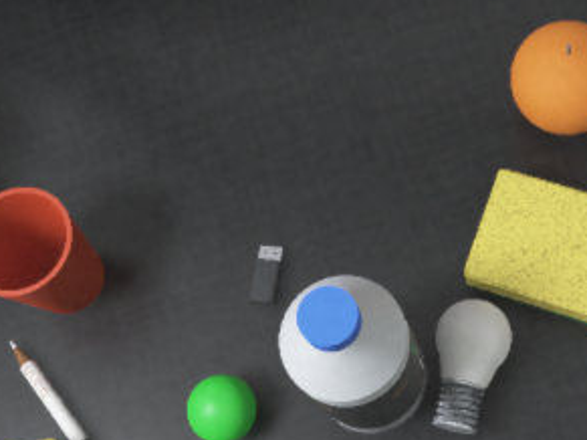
Where along the depth axis is the spot at (95, 374), counting from the camera?
=> 29.0 inches
Length of the straight line joining the bulb located at (468, 360) and the plug located at (267, 277)?
=> 5.6 inches
What's the distance to the bulb located at (468, 360) from the camera position?
=> 25.7 inches
How far apart are the spot at (43, 263) and the spot at (235, 321) in real space, point to point?
=> 5.2 inches
distance from camera to the plug located at (267, 277)?
=> 28.5 inches
